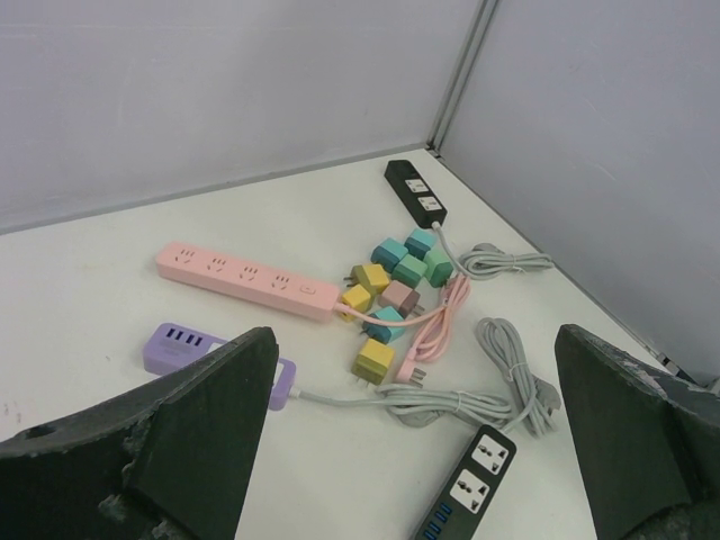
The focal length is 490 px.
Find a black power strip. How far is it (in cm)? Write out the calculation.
Pixel: (455, 514)
Opposite edges: (448, 480), (489, 505)
Size in the image = sqrt((489 - 448)^2 + (505 - 480)^2) = 48 px
True size: about 5.0 cm
Distance = focal length * true size / size in the image = 490 * 5.0 / 48 = 51.0 cm
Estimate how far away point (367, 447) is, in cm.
54.6
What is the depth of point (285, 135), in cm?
80.8
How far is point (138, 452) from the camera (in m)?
0.075
